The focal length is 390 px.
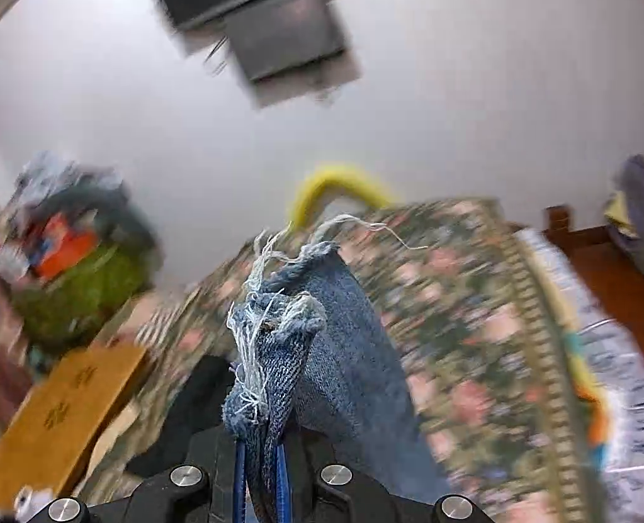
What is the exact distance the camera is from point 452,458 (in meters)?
0.378

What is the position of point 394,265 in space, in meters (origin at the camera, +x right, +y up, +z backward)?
(0.132, -0.006, -0.701)

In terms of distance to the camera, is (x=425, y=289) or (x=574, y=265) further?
(x=574, y=265)

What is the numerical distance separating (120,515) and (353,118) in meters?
1.487

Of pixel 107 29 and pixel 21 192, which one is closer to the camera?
pixel 107 29

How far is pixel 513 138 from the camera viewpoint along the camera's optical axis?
52.89 inches

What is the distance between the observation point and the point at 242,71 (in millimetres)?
1299

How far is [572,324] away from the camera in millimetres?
455

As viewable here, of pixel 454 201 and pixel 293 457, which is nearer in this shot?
pixel 293 457

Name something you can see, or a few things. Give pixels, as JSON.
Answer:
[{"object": "frayed leg hem", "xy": [277, 323]}]

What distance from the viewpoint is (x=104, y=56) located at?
1.353m

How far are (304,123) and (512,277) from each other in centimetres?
110.8

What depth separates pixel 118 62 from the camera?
1.369 meters

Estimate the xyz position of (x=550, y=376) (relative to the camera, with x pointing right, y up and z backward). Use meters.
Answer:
(0.294, -0.131, -0.414)

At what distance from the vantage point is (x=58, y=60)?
136.0cm

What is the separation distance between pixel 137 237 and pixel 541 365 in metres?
1.681

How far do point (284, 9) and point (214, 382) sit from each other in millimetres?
1233

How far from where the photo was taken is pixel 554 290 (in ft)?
1.655
